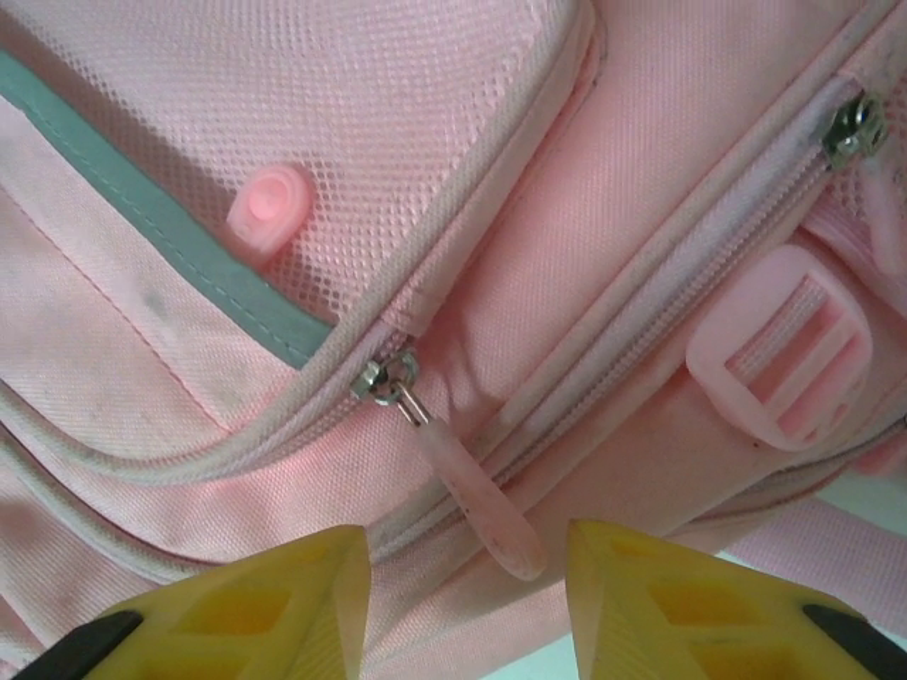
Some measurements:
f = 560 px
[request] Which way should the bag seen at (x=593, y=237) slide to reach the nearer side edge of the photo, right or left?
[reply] Right.
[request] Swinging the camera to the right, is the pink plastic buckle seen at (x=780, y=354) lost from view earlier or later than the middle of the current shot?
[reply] Later.
